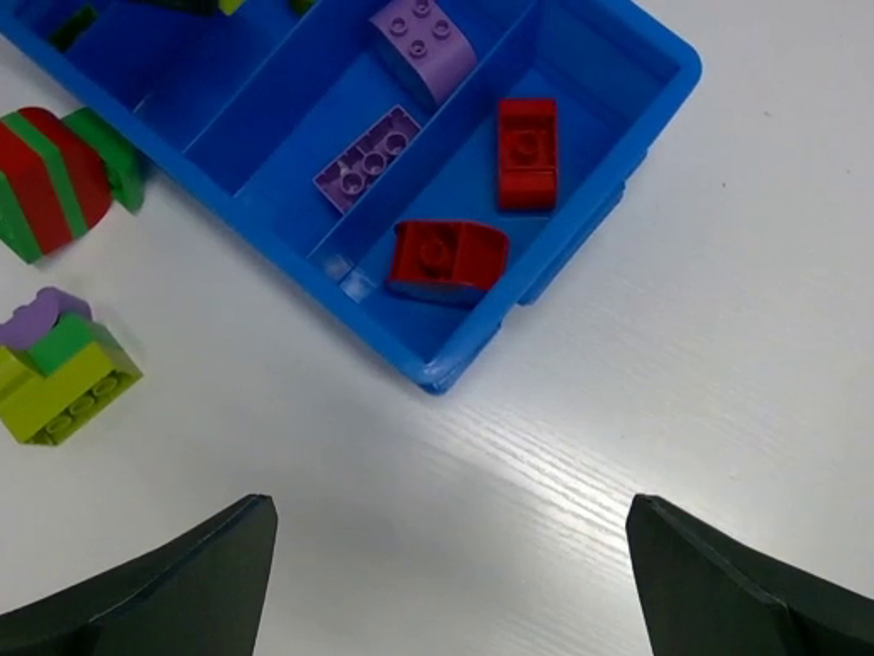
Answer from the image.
From the camera's view, which side of the purple lego at (x=358, y=167) faces away from the purple brick at (x=34, y=320), right or left, so a sideways reach there won't hit the purple brick at (x=34, y=320)?

Right.

Rotate this image 180 degrees: would the purple brick at (x=34, y=320) then appear lower than the purple lego at (x=358, y=167)?

No.

From the camera's view, is it untrue that the purple lego at (x=358, y=167) is not to the left of the purple brick at (x=34, y=320)?

No.

